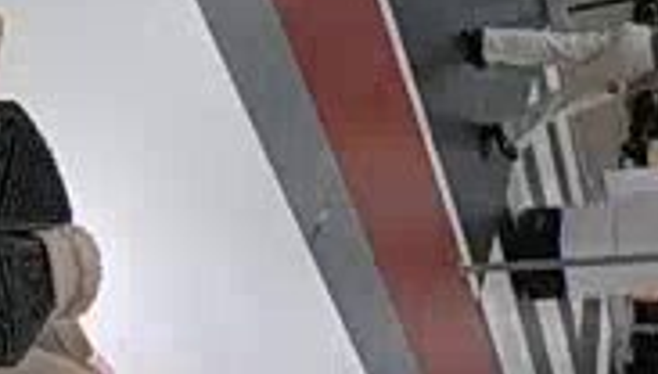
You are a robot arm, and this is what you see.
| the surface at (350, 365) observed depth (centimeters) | 82.2 |
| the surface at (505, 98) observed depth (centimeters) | 503.1 |
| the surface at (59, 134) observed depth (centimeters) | 49.4 |
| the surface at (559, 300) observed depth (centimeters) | 576.4 |
